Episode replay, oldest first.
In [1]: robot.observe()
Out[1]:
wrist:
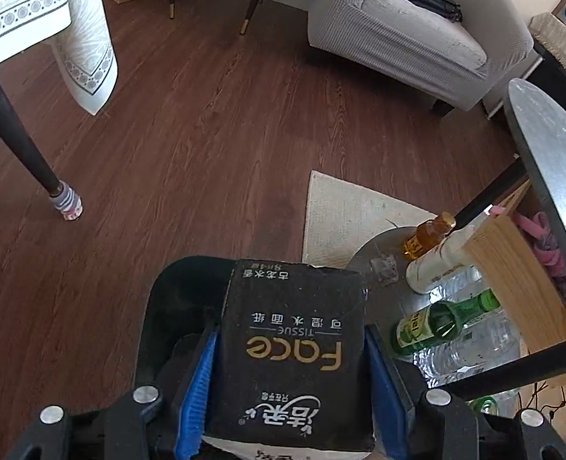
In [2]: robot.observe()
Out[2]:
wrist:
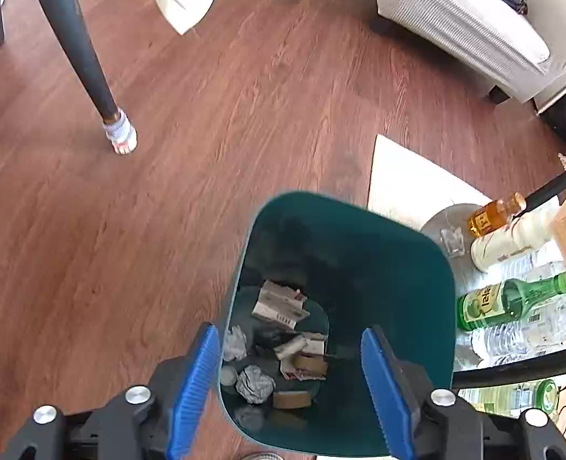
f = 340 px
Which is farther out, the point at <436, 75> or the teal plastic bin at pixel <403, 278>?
The point at <436, 75>
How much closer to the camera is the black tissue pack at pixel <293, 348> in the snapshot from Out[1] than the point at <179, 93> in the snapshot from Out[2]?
21.8 in
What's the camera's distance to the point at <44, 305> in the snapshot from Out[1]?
About 19.4 in
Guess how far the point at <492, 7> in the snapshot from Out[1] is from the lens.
About 33.4 in
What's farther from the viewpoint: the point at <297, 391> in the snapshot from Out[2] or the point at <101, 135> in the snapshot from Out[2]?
The point at <101, 135> in the snapshot from Out[2]
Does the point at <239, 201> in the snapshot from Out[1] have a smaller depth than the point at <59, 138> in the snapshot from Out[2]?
No
